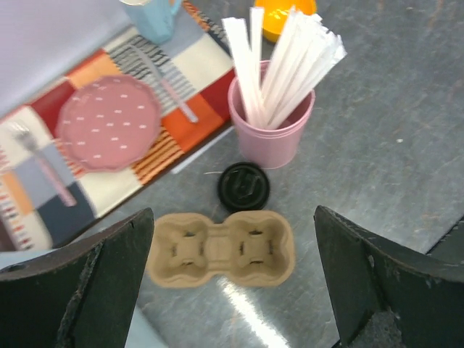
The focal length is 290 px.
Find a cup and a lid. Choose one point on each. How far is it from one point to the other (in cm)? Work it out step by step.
Cup: at (152, 16), depth ≈ 50.0 cm
Lid: at (243, 188), depth ≈ 46.1 cm
Gap across the image ≈ 34.3 cm
Depth gap = 50.0 - 46.1 = 3.9 cm
Distance = √(gap across the image² + depth gap²) = √(34.3² + 3.9²) = 34.5 cm
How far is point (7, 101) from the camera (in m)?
0.581
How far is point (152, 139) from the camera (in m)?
0.508
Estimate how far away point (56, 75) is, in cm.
58.9
